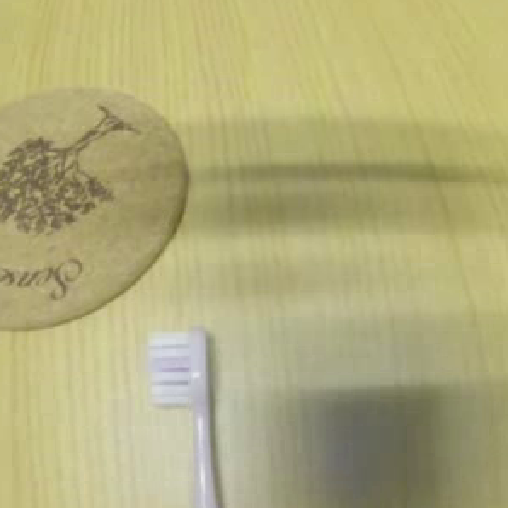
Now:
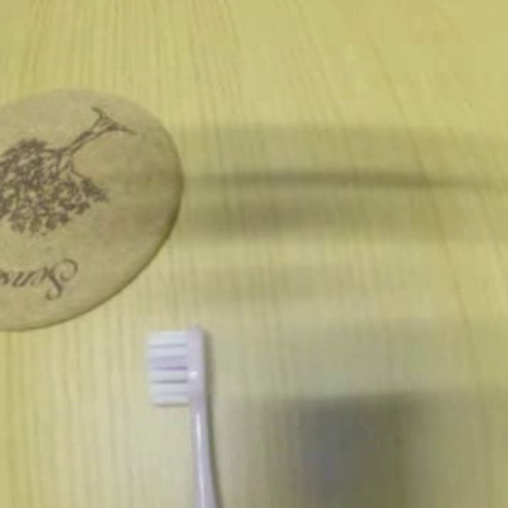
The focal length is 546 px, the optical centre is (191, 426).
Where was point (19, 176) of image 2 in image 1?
[25, 175]
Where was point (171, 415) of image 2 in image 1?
[173, 416]
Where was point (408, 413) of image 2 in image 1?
[415, 409]
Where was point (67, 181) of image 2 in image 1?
[72, 180]
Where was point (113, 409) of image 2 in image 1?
[117, 407]
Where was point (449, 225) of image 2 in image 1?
[456, 221]
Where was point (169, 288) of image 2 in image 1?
[174, 285]
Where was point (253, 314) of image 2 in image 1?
[257, 310]
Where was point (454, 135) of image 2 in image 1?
[461, 130]
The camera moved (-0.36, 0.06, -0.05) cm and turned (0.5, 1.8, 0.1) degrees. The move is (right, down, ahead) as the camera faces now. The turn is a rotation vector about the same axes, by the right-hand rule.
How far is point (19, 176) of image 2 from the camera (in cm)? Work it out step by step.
Same point in image 1: (25, 175)
Lens distortion: too large to triangulate
Depth by eye ≈ 15.8 cm
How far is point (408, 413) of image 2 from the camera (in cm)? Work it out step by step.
Same point in image 1: (415, 409)
Lens distortion: too large to triangulate
Depth by eye ≈ 14.2 cm
